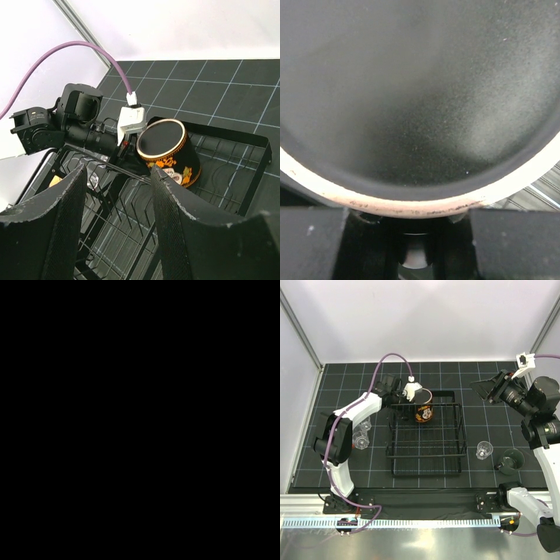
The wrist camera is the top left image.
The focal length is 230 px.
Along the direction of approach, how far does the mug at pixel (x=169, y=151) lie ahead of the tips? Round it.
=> approximately 17 centimetres
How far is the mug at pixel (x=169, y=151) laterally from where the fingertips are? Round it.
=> 9 centimetres to the right
